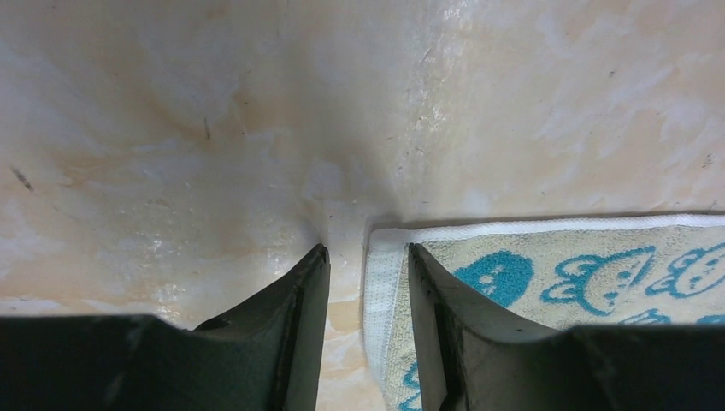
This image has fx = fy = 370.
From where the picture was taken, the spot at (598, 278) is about 8 inches away.
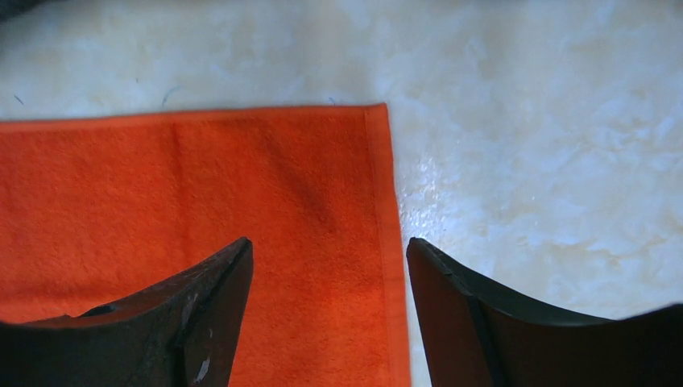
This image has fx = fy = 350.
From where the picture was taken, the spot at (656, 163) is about 9 inches away.
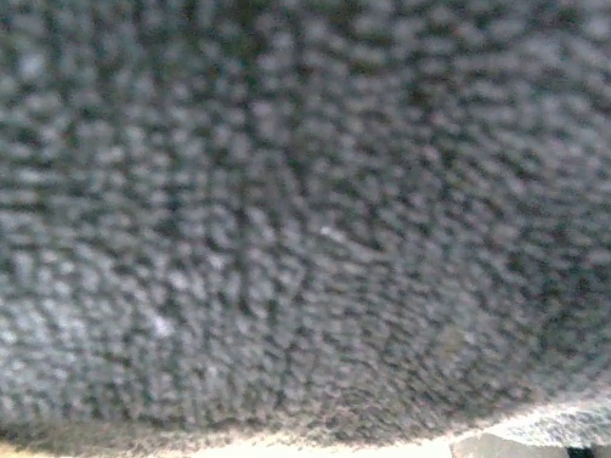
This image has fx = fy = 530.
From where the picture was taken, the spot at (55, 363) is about 2 inches away.
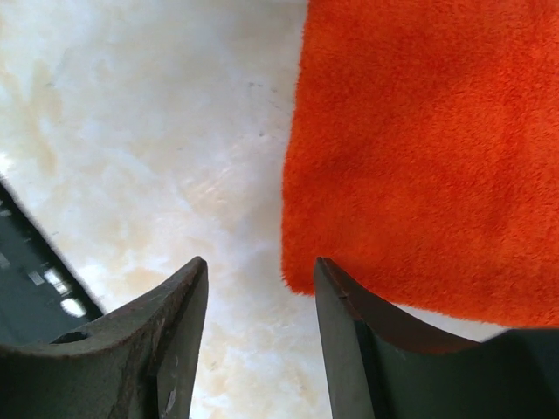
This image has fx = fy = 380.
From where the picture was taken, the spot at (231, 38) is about 6 inches away.
